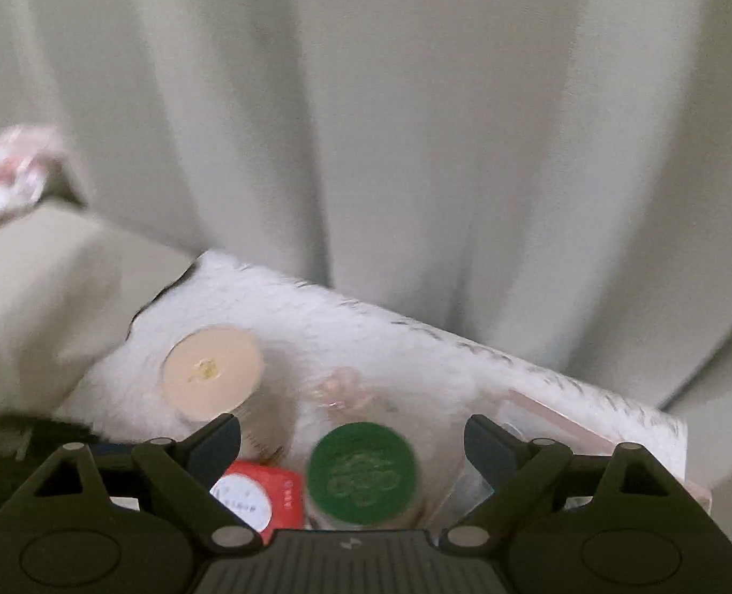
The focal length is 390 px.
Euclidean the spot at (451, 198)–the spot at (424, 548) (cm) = 28.8
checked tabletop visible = No
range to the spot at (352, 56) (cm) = 25.0
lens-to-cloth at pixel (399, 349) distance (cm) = 37.2
